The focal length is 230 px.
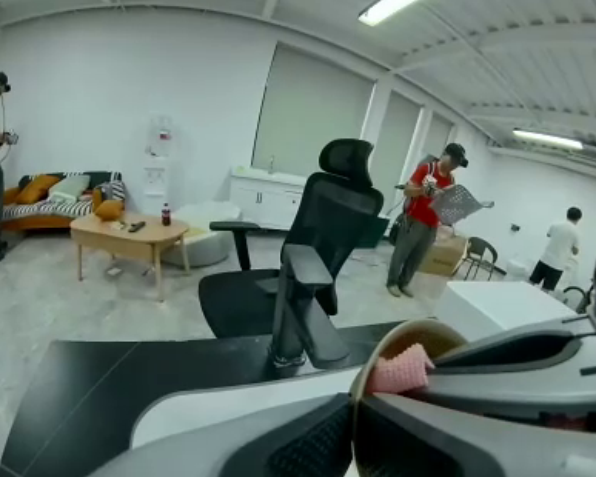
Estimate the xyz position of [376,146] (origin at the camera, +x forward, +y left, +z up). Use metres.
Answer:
(3.604, -1.215, 1.532)

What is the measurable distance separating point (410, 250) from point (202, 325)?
1862mm

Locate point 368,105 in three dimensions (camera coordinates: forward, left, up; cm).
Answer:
(337.8, -100.8, 212.6)

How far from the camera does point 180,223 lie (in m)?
1.772

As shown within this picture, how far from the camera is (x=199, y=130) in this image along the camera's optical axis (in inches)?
110.22

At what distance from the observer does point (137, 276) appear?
6.054 feet

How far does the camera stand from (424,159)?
12.812 feet

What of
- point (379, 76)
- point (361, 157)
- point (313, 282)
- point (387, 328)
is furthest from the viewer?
point (379, 76)

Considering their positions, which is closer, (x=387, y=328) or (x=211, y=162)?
(x=387, y=328)

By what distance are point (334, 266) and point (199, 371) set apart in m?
0.745

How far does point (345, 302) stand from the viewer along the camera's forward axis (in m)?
1.926

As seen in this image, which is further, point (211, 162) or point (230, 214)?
point (211, 162)

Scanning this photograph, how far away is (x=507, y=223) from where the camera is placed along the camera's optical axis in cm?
365.1

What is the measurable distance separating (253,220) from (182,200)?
974mm

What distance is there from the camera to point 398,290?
2204 mm

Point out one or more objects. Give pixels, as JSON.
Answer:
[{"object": "tan bowl", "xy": [395, 351]}]

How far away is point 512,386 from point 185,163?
3.323 m

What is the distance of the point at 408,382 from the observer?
88 mm
